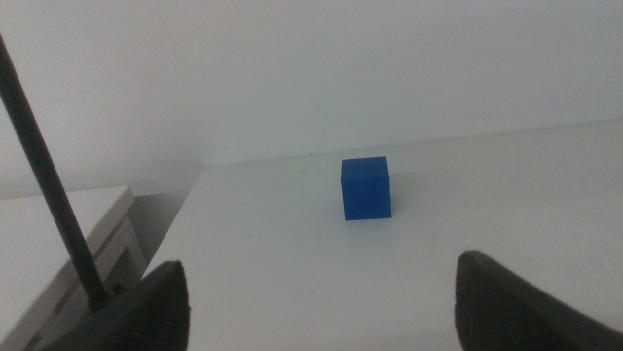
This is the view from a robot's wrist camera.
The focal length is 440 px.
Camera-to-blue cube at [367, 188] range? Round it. 46 cm
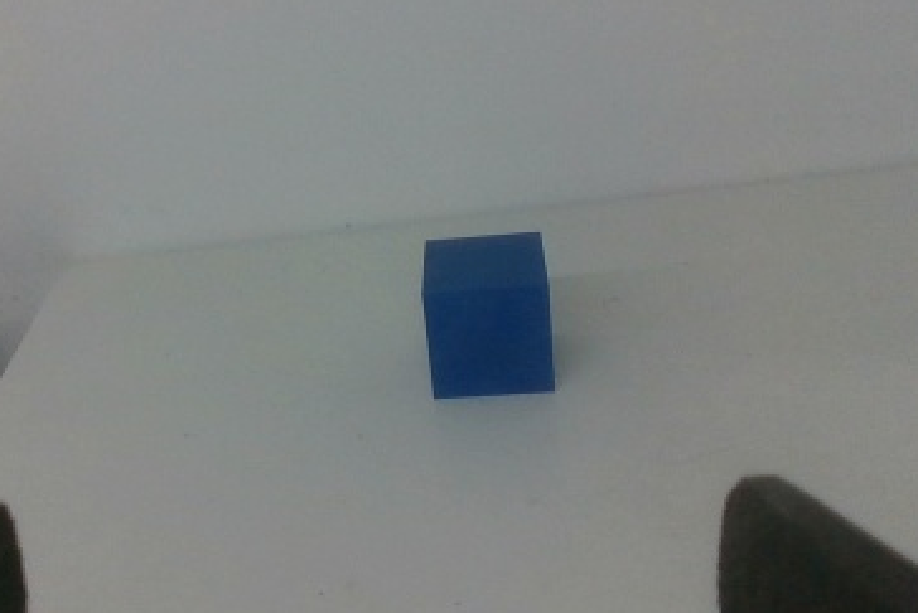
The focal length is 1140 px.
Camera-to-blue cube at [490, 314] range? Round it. 45 cm
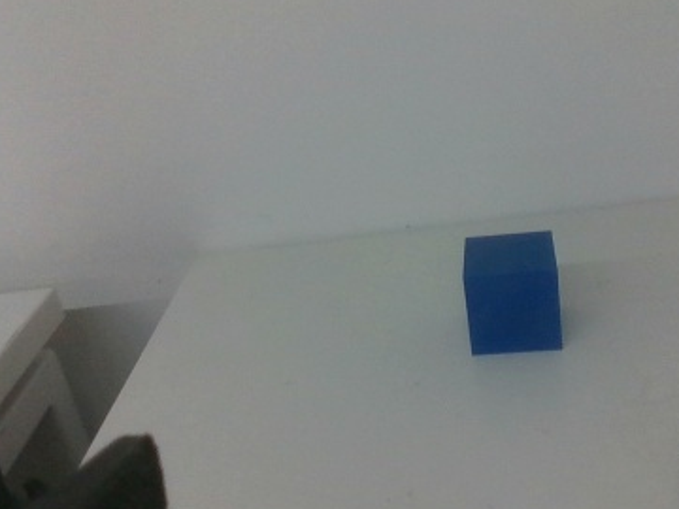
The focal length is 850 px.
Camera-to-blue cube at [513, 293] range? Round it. 46 cm
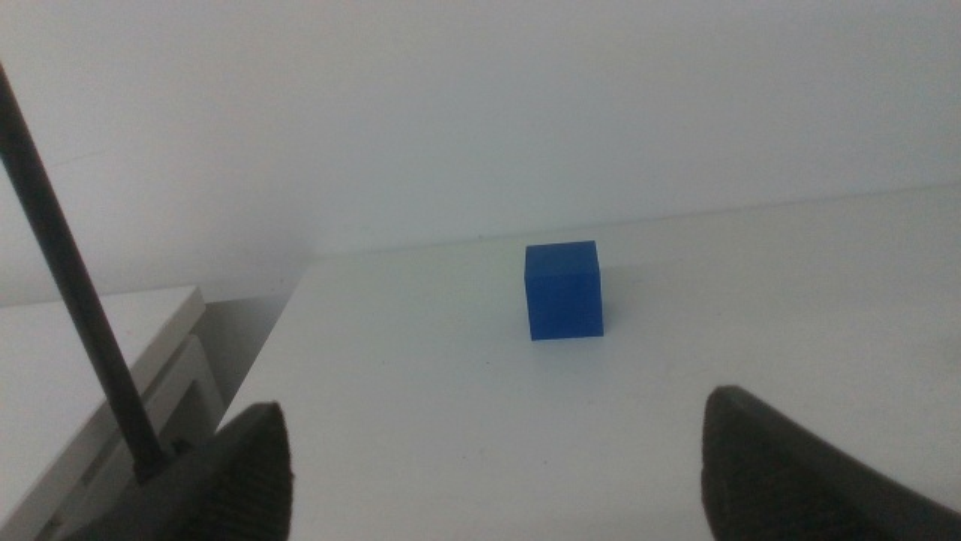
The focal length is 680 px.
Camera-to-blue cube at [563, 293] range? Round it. 46 cm
